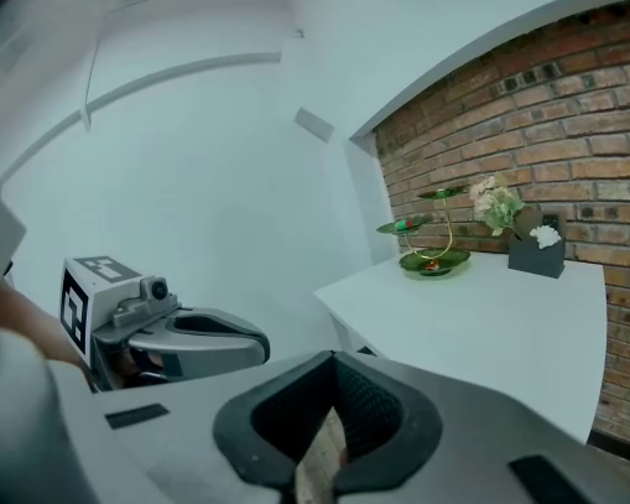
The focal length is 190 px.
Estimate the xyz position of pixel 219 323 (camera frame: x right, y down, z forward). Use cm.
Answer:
(-8.2, 6.0, 14.7)

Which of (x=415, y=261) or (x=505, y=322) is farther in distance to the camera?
(x=415, y=261)

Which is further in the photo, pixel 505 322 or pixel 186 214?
pixel 186 214

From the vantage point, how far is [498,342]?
0.217 meters

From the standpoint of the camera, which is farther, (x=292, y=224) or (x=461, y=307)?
(x=292, y=224)

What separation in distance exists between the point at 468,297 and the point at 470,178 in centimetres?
47.0

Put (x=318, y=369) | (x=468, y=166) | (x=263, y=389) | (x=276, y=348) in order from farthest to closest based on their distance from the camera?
(x=276, y=348) → (x=468, y=166) → (x=318, y=369) → (x=263, y=389)

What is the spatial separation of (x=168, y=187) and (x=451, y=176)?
4.263ft

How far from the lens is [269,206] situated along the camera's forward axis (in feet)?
3.108

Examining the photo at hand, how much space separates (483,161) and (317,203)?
77.7 centimetres

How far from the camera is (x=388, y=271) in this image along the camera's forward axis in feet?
2.350

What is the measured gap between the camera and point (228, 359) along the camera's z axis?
11.5 cm

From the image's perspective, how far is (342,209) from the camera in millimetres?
1025

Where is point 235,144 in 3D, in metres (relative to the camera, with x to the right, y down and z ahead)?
(-0.423, -0.562, 0.890)

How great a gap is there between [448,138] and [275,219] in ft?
2.833

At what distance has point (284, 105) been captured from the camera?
930mm

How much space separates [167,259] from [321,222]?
819 mm

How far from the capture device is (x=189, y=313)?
156 millimetres

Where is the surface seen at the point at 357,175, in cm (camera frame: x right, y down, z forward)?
(22.0, -41.6, 95.2)

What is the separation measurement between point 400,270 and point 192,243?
38.19 inches

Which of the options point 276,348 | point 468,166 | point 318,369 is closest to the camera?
point 318,369

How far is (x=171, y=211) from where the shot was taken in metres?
0.831

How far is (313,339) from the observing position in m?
1.035
